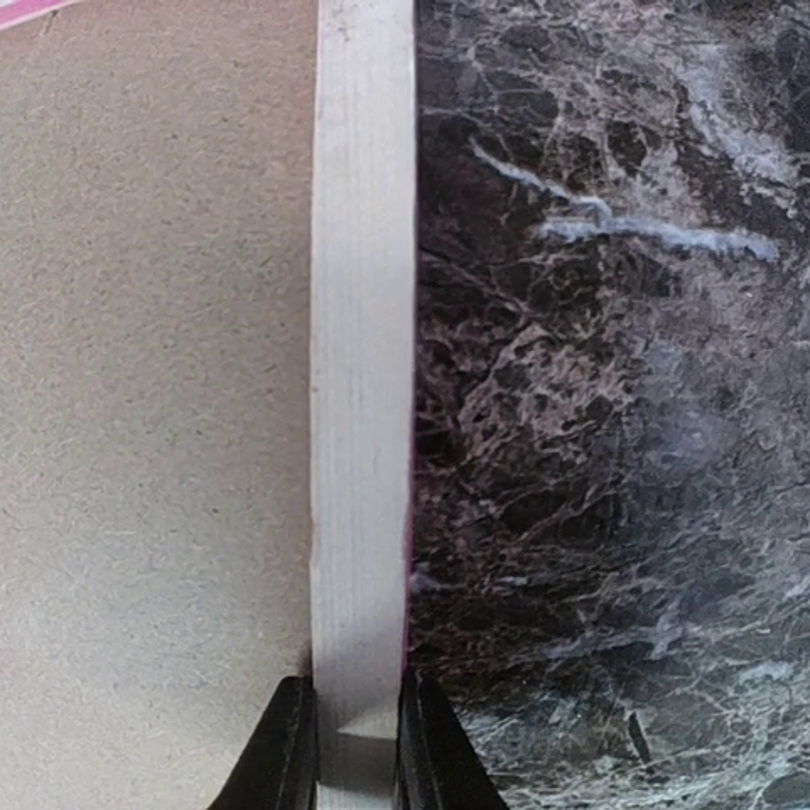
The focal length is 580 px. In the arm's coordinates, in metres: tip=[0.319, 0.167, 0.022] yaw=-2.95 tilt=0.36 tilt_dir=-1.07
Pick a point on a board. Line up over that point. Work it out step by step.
Board: pixel (365, 91)
Where the gripper would land: (363, 677)
Offset right in the picture ~ 0.001 m
Offset up in the picture ~ 0.106 m
Picture right, in the arm's axes = (cos(yaw), sin(yaw)) = (cos(-2.95), sin(-2.95)) = (-0.982, -0.190)
Picture up, in the arm's axes = (-sin(yaw), cos(yaw)) = (0.190, -0.982)
Move = offset right * picture right + offset up * picture up = 0.001 * (-0.982, -0.190) + 0.106 * (0.190, -0.982) = (0.019, -0.104) m
New position = tip + move = (0.319, 0.167) + (0.019, -0.104) = (0.338, 0.063) m
Length of the move = sqrt(0.019**2 + (-0.104)**2) = 0.106 m
Lined up already (within 0.02 m)? 0.106 >= 0.02, so no
